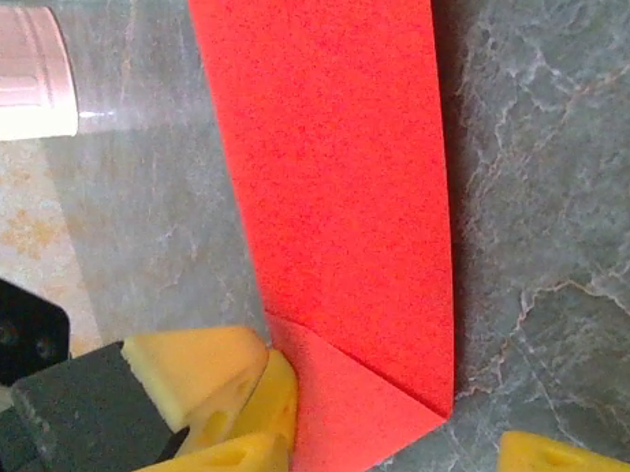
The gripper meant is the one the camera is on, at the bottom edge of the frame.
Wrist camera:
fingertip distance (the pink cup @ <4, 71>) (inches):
15.2
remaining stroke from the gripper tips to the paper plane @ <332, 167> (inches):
2.3
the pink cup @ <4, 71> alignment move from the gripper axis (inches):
left: 9.9 and up: 1.2
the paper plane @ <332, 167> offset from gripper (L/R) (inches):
left: 0.6
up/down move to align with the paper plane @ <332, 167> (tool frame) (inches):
up: 1.4
